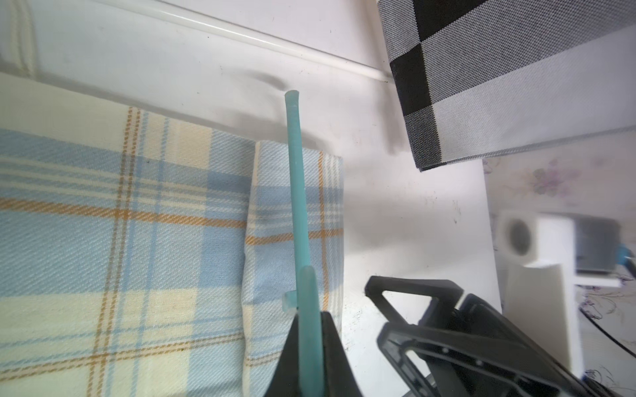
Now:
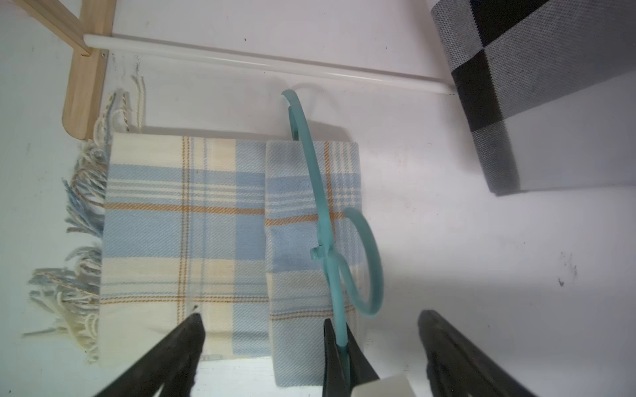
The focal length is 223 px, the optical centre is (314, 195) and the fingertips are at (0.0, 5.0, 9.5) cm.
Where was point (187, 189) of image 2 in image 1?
[129, 186]
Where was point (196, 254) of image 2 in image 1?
[135, 285]
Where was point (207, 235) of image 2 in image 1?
[157, 255]
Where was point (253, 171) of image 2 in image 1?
[231, 172]
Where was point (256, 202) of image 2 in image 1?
[233, 211]
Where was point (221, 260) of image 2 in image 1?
[177, 290]
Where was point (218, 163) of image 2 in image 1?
[183, 155]
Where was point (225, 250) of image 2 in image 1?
[184, 275]
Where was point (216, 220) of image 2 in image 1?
[173, 233]
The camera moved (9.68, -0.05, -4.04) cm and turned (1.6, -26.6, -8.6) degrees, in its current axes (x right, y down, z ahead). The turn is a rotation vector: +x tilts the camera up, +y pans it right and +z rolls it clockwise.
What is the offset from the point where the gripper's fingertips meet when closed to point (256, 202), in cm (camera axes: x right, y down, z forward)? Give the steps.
In image 1: (233, 211)
Lens distortion: small
Without the rotation = (233, 211) rotated by (-1.6, 26.6, 8.6) degrees = (338, 212)
Disparity in x = 338 - 256 = 82 px
Pixels from centre = 338 - 314 = 24 px
Depth = (focal length * move right - pixels from centre * move ahead) / disparity = (223 * 9.68 - 24 * (-4.04)) / 82 = (2158.64 - (-96.96)) / 82 = 2255.6 / 82 = 27.5 cm
Right of the camera = (x - centre x) * depth / focal length = (256 - 314) * 27.5 / 223 = -7.2 cm
Down from the camera = (y - centre y) * depth / focal length = (202 - 195) * 27.5 / 223 = 0.9 cm
Offset = (right, down, depth) - fingertips = (-7.2, 0.9, 27.5) - (0.0, 5.0, 9.5) = (-7.2, -4.1, 18.0) cm
Would the fingertips close on that exact spot? no
